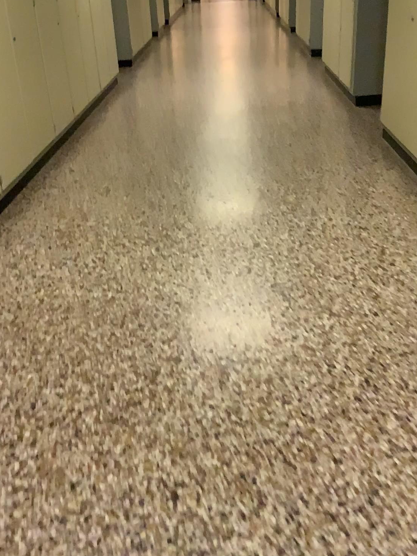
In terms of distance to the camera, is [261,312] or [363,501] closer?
[363,501]

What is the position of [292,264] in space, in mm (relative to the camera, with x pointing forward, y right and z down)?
(2927, 403, -67)

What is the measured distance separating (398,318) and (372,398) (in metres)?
0.52

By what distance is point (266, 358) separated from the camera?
2.29m

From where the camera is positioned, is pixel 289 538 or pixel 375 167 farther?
pixel 375 167

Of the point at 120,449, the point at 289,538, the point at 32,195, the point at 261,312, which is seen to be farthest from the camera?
the point at 32,195

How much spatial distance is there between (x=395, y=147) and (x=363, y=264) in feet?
6.00

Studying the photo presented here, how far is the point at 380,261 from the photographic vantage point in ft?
9.50

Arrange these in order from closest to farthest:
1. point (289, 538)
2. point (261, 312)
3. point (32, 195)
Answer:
point (289, 538) < point (261, 312) < point (32, 195)

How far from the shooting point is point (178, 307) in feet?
8.68

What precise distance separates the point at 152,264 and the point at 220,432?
1.23m

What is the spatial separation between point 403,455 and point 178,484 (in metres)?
0.67

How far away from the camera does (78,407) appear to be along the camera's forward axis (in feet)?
6.91

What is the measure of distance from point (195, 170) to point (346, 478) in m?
2.85

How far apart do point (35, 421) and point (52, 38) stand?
3.61 metres

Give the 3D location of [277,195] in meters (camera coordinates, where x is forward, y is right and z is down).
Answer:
(3.74, 0.43, -0.51)

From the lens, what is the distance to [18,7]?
4.00 metres

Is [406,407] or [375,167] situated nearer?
[406,407]

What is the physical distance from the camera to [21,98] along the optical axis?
13.1ft

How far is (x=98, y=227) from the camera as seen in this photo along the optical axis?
135 inches

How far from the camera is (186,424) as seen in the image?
2003 mm

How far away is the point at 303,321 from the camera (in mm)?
2493

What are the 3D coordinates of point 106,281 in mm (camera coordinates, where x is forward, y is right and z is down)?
(2877, -480, 15)
